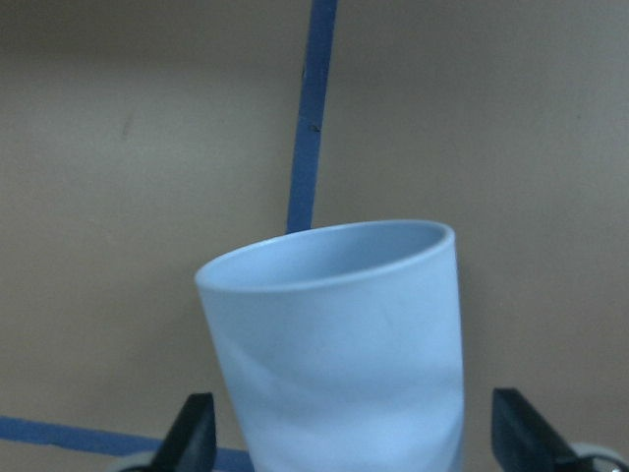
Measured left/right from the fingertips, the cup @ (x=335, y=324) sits 6 mm left.
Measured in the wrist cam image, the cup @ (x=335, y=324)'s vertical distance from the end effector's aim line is 34 mm up.
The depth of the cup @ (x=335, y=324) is 137 mm.
